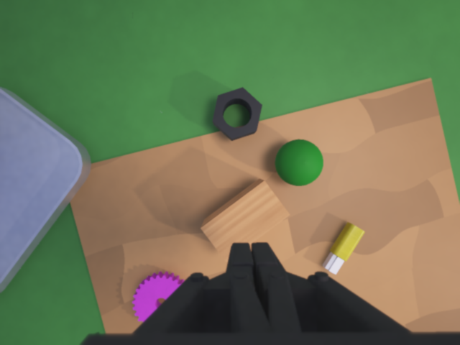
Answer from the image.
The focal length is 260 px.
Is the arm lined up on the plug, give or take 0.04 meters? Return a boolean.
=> false
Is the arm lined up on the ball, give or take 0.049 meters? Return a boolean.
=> false
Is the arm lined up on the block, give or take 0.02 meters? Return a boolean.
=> true
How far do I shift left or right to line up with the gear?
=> 0.081 meters left
